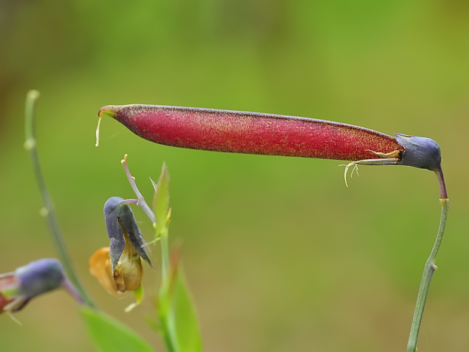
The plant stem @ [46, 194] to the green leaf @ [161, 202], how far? 1.5 cm
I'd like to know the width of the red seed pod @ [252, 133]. 0.6 cm
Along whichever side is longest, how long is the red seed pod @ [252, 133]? 4.4 cm
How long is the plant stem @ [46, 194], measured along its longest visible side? 2.8 cm
